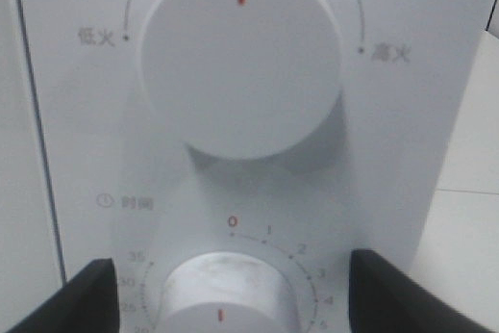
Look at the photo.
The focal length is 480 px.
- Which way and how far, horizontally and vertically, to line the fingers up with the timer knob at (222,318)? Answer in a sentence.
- Aiming the tool tip at the timer knob at (222,318) without moving forward requires 0.2 centimeters to the left and 0.3 centimeters down.
